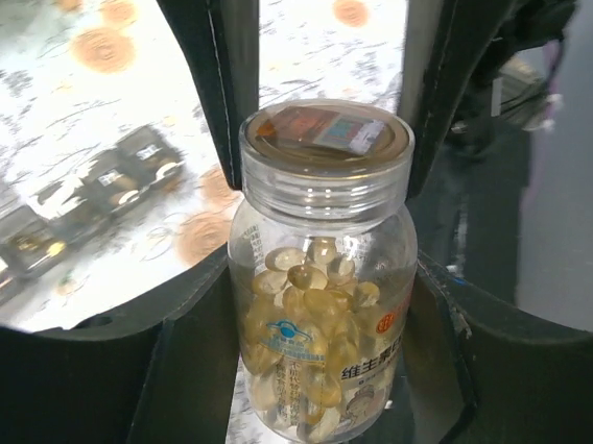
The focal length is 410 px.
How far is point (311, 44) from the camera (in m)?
0.368
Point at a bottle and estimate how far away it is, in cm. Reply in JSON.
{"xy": [324, 246], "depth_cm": 9.3}
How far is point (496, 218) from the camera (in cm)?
34.9
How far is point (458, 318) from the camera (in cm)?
7.7
